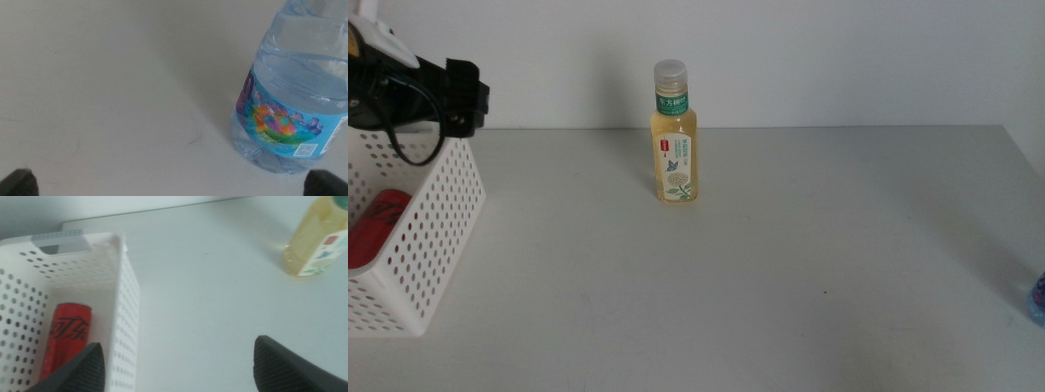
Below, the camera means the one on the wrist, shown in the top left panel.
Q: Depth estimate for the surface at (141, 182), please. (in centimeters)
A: 27.0
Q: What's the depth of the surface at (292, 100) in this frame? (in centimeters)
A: 25.2
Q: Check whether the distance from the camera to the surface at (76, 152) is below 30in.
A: Yes.
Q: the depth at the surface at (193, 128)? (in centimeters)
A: 31.3
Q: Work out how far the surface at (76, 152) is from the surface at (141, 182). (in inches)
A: 1.8
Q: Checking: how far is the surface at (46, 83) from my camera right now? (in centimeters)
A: 31.1
